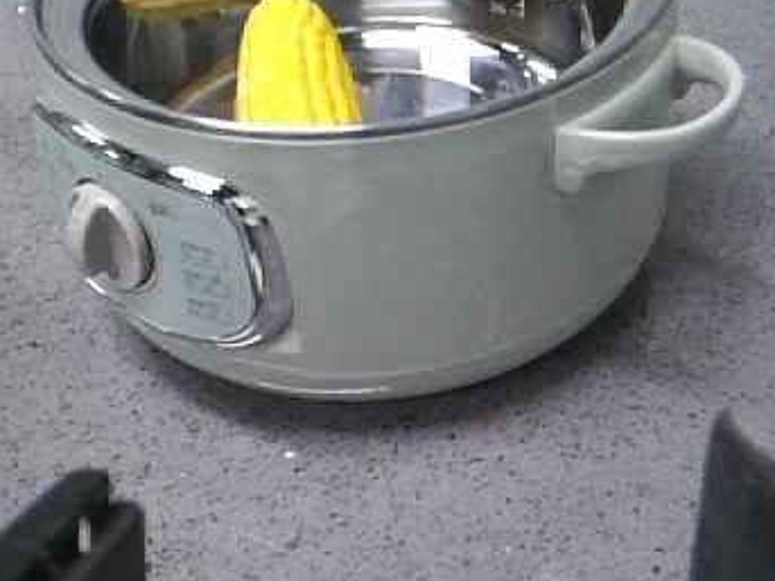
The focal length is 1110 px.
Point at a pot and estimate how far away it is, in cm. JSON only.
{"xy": [421, 249], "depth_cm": 35.2}
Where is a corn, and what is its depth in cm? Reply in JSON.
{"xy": [294, 71], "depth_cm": 43.3}
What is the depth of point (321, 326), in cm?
36.8
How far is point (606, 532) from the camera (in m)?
0.37
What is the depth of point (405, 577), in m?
0.36
